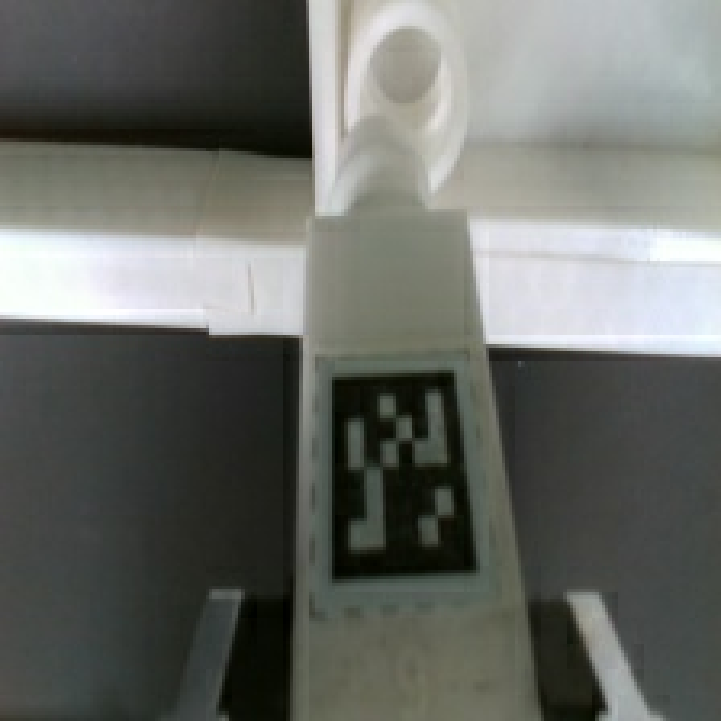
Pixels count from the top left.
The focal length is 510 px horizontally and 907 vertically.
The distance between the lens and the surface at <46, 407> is 226 millimetres.
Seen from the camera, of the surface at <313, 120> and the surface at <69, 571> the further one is the surface at <69, 571>.
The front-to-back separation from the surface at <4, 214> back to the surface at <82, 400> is 67 millimetres.
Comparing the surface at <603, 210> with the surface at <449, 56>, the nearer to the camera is the surface at <449, 56>.
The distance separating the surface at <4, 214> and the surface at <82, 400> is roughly 77 millimetres.
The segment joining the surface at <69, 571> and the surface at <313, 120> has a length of 223 millimetres.
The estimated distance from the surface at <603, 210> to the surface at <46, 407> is 227 millimetres.
